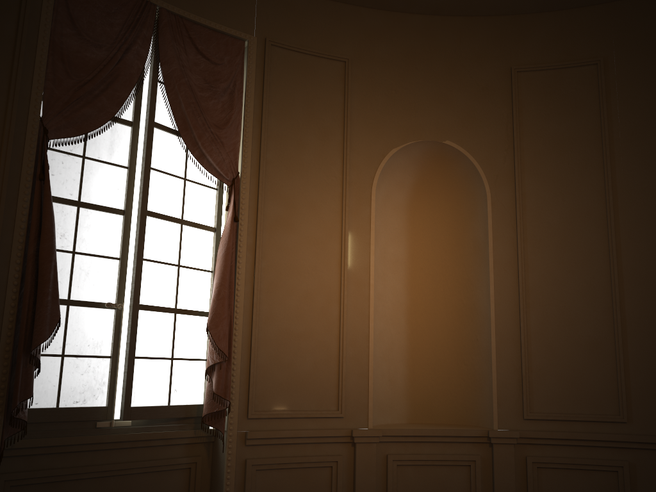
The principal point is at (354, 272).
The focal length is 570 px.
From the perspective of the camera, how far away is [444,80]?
15.4 feet

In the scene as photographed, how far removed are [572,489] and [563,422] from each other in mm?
462

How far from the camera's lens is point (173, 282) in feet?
12.6

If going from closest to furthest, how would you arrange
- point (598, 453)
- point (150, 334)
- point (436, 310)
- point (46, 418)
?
point (46, 418) < point (150, 334) < point (598, 453) < point (436, 310)

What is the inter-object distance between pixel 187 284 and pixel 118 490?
1.37m

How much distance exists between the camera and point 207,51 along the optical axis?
4042mm

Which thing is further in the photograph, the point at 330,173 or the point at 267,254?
the point at 330,173

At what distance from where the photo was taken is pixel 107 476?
348cm

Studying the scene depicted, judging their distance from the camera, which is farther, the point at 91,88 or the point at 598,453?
the point at 598,453

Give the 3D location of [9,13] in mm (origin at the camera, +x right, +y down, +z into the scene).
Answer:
(-1905, -1434, 3143)

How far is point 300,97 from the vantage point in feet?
14.4

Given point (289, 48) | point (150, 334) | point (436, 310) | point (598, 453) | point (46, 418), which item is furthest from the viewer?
point (436, 310)

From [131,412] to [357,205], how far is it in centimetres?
216

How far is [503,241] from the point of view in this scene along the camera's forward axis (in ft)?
14.6

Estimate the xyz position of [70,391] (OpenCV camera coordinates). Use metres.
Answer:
(-1.70, 0.71, 3.40)

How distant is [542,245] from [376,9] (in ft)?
7.76

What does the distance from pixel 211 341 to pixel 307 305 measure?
743 mm

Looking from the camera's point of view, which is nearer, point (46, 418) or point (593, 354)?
point (46, 418)

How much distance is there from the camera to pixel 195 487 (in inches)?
150

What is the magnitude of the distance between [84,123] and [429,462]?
3229 millimetres

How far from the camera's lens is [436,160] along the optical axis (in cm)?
480

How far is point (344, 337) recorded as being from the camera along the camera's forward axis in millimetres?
4167

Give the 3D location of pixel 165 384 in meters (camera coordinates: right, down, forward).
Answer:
(-1.24, 0.73, 3.73)
